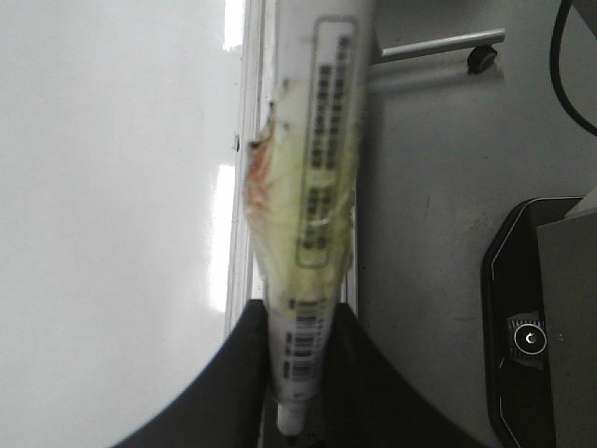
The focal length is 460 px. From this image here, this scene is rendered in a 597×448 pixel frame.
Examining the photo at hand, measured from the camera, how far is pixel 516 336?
82.0 cm

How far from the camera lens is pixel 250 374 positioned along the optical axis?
80 millimetres

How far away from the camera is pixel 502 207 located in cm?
102.3

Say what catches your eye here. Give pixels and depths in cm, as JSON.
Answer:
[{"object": "marker", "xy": [313, 186], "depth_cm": 7.6}, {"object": "caster leg", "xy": [479, 59], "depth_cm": 111.6}]

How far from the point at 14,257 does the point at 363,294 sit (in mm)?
903

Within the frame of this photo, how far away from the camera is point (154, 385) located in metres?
0.201

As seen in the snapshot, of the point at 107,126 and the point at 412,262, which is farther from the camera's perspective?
the point at 412,262

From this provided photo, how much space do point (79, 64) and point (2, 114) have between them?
4.3cm

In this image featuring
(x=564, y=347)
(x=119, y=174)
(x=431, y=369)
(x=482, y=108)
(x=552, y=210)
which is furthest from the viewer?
(x=482, y=108)

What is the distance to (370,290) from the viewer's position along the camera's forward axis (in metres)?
1.039

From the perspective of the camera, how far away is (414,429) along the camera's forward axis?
6.6 centimetres

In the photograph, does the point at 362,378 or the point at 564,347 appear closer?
the point at 362,378

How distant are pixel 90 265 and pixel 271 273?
0.148 m

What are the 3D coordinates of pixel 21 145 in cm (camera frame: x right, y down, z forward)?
(-12.5, -2.7, 20.9)

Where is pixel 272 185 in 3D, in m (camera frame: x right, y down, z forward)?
(-0.004, -0.003, 0.078)

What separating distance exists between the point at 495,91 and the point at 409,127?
215 millimetres

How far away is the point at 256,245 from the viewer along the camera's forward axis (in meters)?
0.098

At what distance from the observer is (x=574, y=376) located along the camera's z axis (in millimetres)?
693
